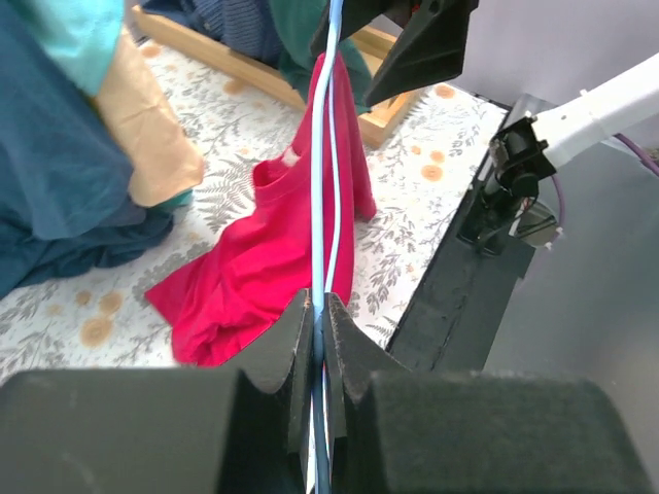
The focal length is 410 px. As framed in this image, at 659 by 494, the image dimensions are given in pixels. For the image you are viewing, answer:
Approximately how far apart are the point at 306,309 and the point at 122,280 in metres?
0.520

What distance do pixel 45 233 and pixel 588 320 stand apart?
0.681 meters

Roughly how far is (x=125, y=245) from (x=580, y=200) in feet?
2.394

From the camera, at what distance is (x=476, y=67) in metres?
0.798

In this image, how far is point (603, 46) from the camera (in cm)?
68.1

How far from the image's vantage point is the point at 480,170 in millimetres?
700

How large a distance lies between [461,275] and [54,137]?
1.701 ft

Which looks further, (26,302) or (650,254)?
(650,254)

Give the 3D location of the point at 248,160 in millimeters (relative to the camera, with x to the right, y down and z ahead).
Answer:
(-122, -153, 680)

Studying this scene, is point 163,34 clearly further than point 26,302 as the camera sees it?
Yes

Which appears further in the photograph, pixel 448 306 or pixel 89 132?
pixel 448 306

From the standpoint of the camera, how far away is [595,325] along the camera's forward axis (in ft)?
1.866

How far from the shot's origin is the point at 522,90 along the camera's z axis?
79.9 centimetres

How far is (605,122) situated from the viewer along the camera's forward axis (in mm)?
482

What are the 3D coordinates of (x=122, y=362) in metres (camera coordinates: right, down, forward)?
(-0.252, 0.141, 0.506)

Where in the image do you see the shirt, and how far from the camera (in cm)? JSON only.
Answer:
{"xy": [263, 262], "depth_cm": 53.4}

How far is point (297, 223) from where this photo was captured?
1.815 ft

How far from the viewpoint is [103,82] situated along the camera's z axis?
13.03 inches
